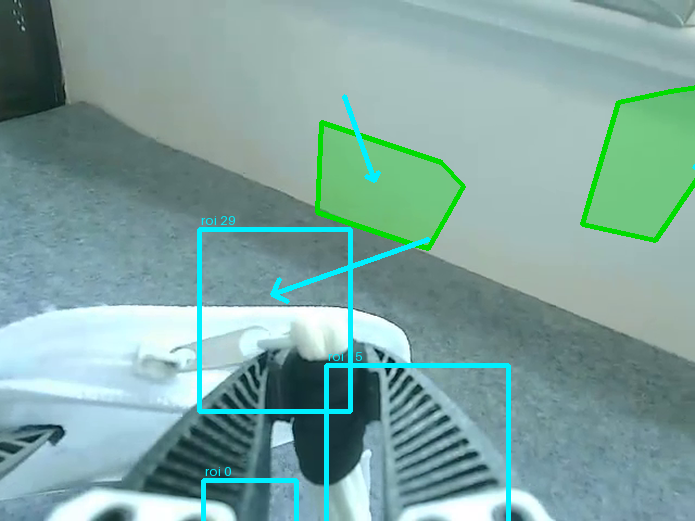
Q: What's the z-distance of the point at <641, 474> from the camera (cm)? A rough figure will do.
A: 35
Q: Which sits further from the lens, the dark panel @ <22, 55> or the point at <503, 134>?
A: dark panel @ <22, 55>
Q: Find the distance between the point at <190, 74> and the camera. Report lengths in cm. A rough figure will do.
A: 59
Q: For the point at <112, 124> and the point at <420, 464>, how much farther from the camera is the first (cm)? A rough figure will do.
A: 60
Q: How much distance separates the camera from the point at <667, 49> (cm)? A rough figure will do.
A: 37
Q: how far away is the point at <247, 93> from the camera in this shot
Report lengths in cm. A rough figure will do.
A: 56
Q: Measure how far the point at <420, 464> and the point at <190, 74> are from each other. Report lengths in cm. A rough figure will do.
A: 60
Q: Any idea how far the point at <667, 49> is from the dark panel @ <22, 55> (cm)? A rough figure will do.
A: 77
